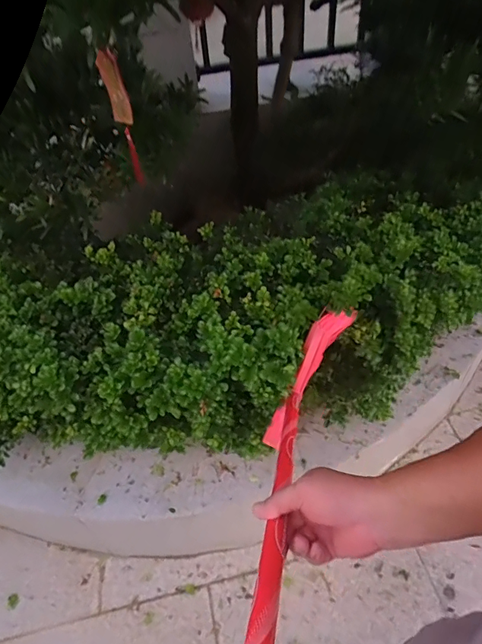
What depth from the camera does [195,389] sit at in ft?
2.353

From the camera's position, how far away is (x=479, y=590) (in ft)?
3.675

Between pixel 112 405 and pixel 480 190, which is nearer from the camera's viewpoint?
pixel 112 405

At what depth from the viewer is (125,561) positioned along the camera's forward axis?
1231 mm

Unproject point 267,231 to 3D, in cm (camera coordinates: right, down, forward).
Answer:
(6.8, -22.8, 106.8)

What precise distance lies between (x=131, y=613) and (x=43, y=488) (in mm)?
419

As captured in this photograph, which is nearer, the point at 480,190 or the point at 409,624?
the point at 480,190

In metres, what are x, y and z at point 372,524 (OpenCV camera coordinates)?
(0.121, 0.186, 0.389)

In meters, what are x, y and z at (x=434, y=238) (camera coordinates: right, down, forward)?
(0.416, -0.179, 0.909)

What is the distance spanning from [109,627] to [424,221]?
130.5 centimetres

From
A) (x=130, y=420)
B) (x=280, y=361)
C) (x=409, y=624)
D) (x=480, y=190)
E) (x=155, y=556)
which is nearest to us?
(x=280, y=361)

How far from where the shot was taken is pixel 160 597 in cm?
116.7

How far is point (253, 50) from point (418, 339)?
939 mm

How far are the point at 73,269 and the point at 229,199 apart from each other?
1037 mm

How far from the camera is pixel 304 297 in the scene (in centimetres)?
84.1

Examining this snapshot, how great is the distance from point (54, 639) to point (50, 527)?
0.928 feet

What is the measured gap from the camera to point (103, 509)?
1.033 m

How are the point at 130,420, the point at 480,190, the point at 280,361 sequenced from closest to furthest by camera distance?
the point at 280,361, the point at 130,420, the point at 480,190

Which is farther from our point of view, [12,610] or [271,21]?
[271,21]

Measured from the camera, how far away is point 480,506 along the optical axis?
36.2 cm

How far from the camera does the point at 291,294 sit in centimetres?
84.0

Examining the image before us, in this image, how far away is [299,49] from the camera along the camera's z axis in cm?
184.5

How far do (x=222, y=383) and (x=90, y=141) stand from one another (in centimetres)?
62.1
